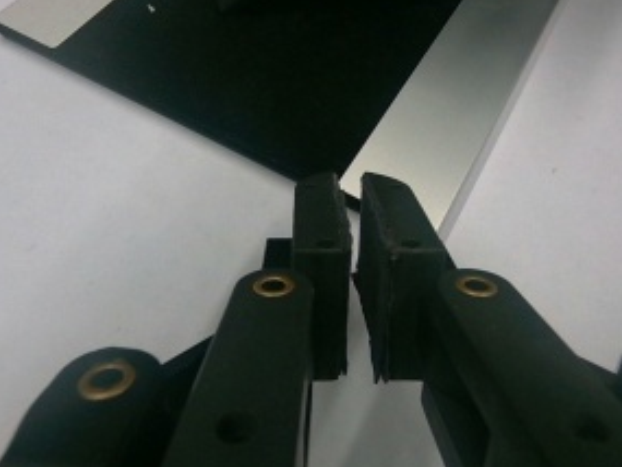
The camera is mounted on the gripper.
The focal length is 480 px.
| depth reading for point (402, 62) (centimeters) | 15.6 |
| point (472, 86)/point (551, 367) farther from lens | point (472, 86) |
| distance from camera to point (199, 219) (centimeters) | 12.8 |
| depth difference (point (302, 225) farther than point (544, 330)) (centimeters) | 2.2 |
